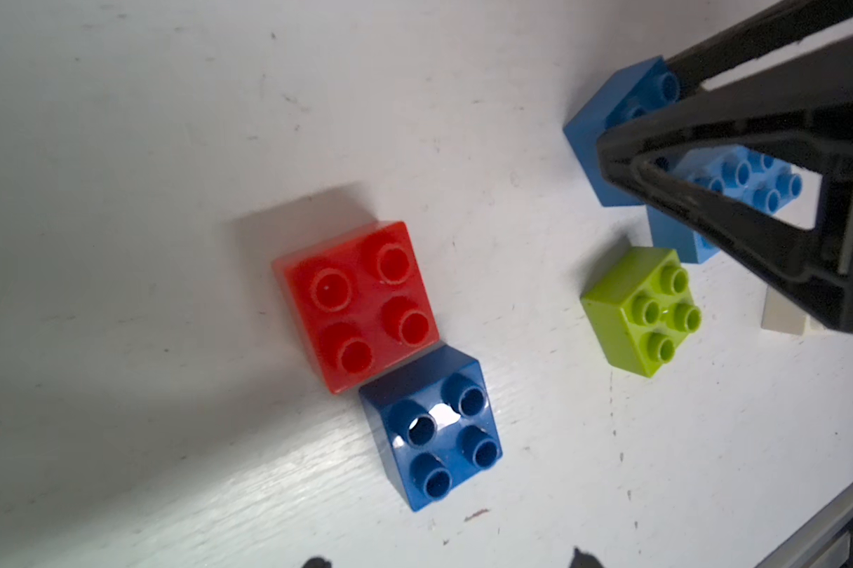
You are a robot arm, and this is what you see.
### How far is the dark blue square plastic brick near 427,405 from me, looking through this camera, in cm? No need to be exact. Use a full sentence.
From where the picture was taken, the dark blue square plastic brick near 427,405 is about 13 centimeters away.

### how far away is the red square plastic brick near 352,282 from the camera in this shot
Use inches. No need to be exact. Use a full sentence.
From the viewpoint of this photo, the red square plastic brick near 352,282 is 4 inches away.

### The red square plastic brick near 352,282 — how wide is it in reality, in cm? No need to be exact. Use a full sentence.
To grasp the red square plastic brick near 352,282, the gripper must open about 3 centimeters.

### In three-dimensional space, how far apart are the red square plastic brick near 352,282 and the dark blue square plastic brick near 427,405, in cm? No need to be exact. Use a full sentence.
As the crow flies, the red square plastic brick near 352,282 to the dark blue square plastic brick near 427,405 is 4 centimeters.

